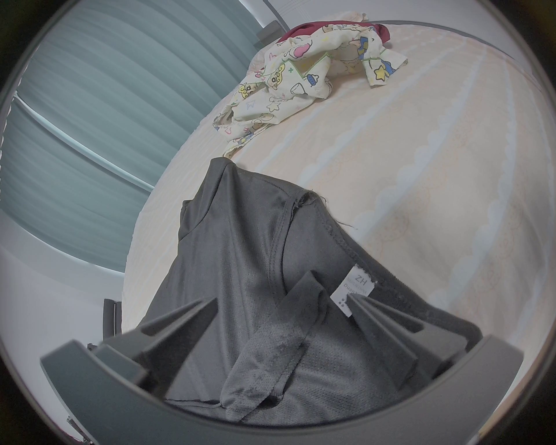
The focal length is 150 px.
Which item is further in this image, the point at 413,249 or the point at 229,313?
the point at 229,313

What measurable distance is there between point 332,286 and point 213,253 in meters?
0.146

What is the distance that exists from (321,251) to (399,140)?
0.424 feet

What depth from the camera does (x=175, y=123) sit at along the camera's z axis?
98.5 cm

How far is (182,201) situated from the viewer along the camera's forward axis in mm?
356

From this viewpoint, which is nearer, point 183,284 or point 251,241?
point 251,241

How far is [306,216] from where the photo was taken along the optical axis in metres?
0.131

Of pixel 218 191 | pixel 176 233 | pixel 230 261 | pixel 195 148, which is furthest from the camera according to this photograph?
pixel 195 148

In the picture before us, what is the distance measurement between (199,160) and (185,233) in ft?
0.933

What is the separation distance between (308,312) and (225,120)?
358 mm

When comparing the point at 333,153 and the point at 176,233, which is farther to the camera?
the point at 176,233

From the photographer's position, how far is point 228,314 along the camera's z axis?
0.445 ft

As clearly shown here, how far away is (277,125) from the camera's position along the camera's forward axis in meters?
0.228

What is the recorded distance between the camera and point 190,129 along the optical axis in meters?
1.078

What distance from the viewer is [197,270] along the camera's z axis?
0.188m

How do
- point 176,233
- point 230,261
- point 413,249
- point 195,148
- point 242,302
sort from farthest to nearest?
1. point 195,148
2. point 176,233
3. point 230,261
4. point 242,302
5. point 413,249

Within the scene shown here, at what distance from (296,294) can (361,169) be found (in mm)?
120

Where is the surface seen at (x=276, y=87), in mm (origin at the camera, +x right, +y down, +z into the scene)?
(-1, -232, 204)

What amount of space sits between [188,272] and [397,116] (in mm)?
337

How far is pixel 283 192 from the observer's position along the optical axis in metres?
0.152

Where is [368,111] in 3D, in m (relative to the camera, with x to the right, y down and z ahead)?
(0.108, -0.131, 0.136)

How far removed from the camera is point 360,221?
0.108m

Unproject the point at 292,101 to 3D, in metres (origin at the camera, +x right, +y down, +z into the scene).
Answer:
(0.024, -0.194, 0.201)
